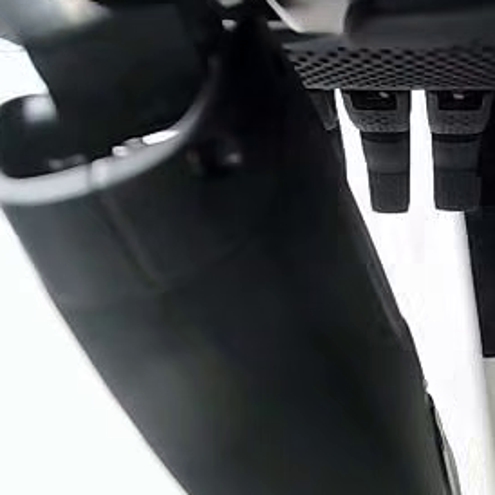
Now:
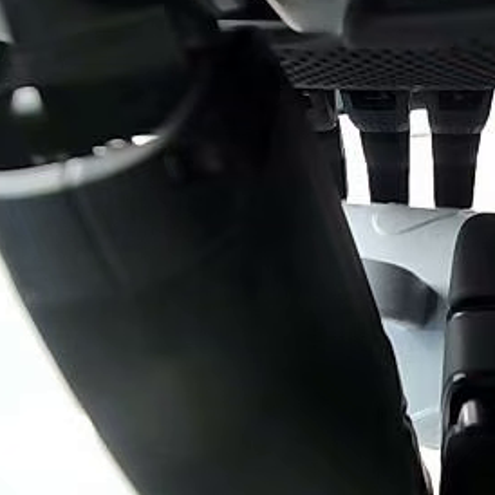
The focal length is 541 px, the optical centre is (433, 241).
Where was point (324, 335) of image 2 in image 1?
on the gripper
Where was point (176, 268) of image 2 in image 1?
on the gripper
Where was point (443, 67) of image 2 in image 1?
on the gripper
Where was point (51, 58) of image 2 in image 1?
on the gripper
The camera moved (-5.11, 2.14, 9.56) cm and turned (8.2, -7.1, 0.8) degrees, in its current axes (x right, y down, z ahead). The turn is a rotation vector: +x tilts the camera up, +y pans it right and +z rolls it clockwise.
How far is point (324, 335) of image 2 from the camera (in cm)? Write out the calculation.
Same point in image 1: it moves with the camera, so can't triangulate
Estimated depth ≈ 6.2 cm
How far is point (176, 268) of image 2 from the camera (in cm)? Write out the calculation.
Same point in image 1: it moves with the camera, so can't triangulate
Estimated depth ≈ 5.0 cm
